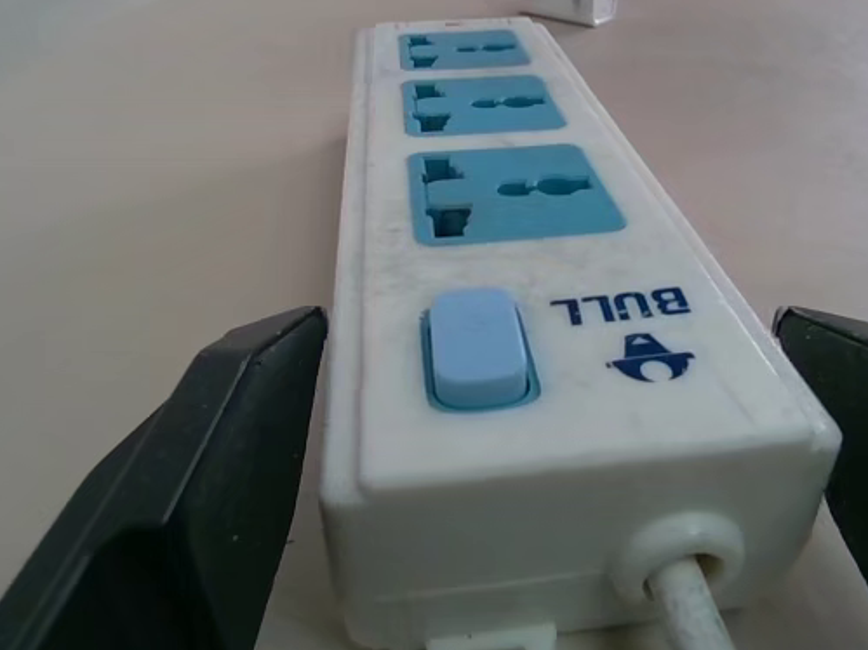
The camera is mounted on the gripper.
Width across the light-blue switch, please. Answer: 0.4 inches
